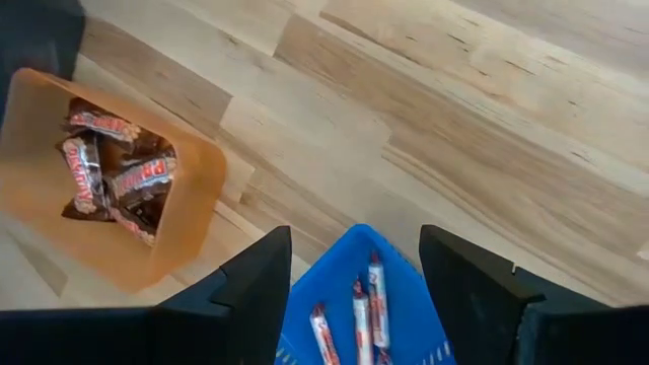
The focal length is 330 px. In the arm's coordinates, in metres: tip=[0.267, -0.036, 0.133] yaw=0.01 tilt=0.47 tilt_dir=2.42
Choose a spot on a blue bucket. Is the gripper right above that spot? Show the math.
Blue bucket: at (420, 346)
Going straight down, the gripper lands at: (413, 199)
Error right in the picture ≈ 0.008 m
Error up in the picture ≈ -0.109 m
Picture right, in the arm's axes = (cos(yaw), sin(yaw)) = (cos(0.01), sin(0.01)) = (1.000, 0.010)
Picture up, in the arm's axes = (-sin(yaw), cos(yaw)) = (-0.010, 1.000)
Move = error right × picture right + error up × picture up = 0.008 × (1.000, 0.010) + (-0.109) × (-0.010, 1.000) = (0.009, -0.109) m
Goal = tip + move = (0.267, -0.036) + (0.009, -0.109) = (0.276, -0.145) m
Distance to move = √(0.009² + (-0.109)²) = 0.109 m
Lined up (within 0.02 m)? 0.109 ≥ 0.02, so no
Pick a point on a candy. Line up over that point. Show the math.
Candy: at (318, 320)
Going straight down, the gripper lands at: (413, 199)
Error right in the picture ≈ -0.070 m
Error up in the picture ≈ -0.098 m
Picture right, in the arm's axes = (cos(yaw), sin(yaw)) = (cos(0.01), sin(0.01)) = (1.000, 0.010)
Picture up, in the arm's axes = (-sin(yaw), cos(yaw)) = (-0.010, 1.000)
Move = error right × picture right + error up × picture up = -0.070 × (1.000, 0.010) + (-0.098) × (-0.010, 1.000) = (-0.069, -0.099) m
Goal = tip + move = (0.267, -0.036) + (-0.069, -0.099) = (0.198, -0.135) m
Distance to move = √((-0.069)² + (-0.099)²) = 0.121 m
Lined up before the move (within 0.02 m)? 0.121 ≥ 0.02, so no
